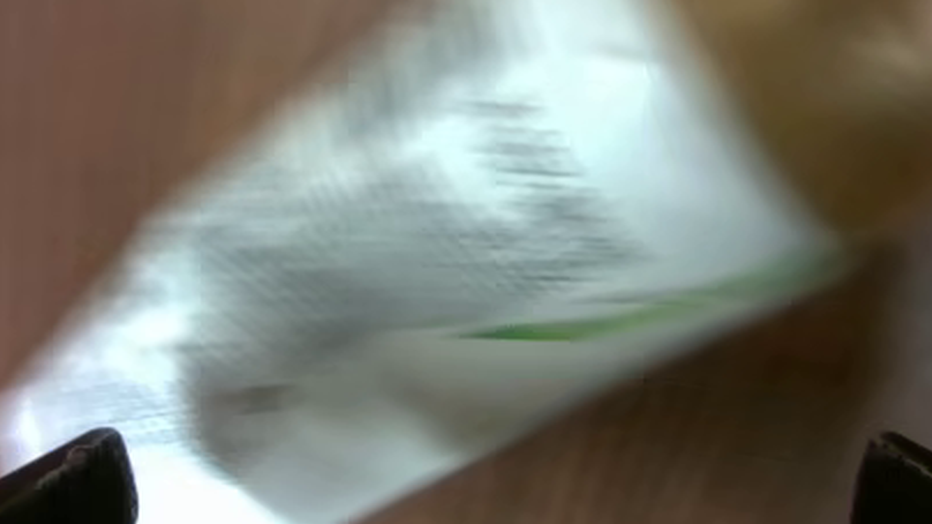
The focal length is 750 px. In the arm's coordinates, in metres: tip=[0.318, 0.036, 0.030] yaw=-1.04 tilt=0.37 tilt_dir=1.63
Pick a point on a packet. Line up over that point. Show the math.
Packet: at (427, 250)
Going straight down, the gripper lands at: (566, 340)
Gap right in the image: about -0.026 m
Gap up in the image: about 0.014 m
Image right, in the arm's axes = (cos(yaw), sin(yaw)) = (cos(-1.04), sin(-1.04)) = (0.506, -0.862)
Image up, in the arm's axes = (-sin(yaw), cos(yaw)) = (0.862, 0.506)
Move = gap right * image right + gap up * image up = -0.026 * (0.506, -0.862) + 0.014 * (0.862, 0.506) = (-0.001, 0.029) m
Goal = tip + move = (0.318, 0.036) + (-0.001, 0.029) = (0.317, 0.065) m
Distance to move = sqrt((-0.001)^2 + 0.029^2) = 0.029 m
Already lined up (within 0.02 m)? 0.029 >= 0.02, so no
